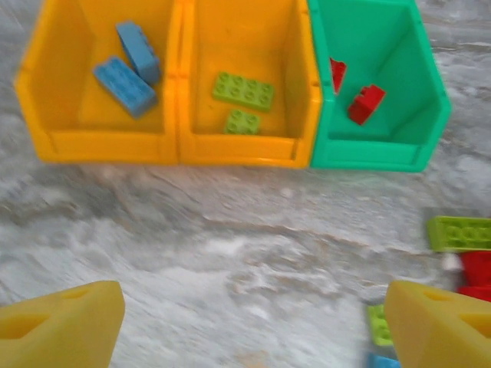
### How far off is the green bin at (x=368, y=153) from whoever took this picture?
Close to 28.6 cm.

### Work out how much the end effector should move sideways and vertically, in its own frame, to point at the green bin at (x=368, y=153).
Move the gripper 11.0 cm right and 2.5 cm down.

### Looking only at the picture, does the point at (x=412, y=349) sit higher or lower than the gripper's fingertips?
In the picture, the point at (x=412, y=349) appears lower than the gripper's fingertips.

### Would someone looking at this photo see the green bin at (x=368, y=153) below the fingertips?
No.

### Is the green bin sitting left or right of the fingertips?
From what I can see, right.

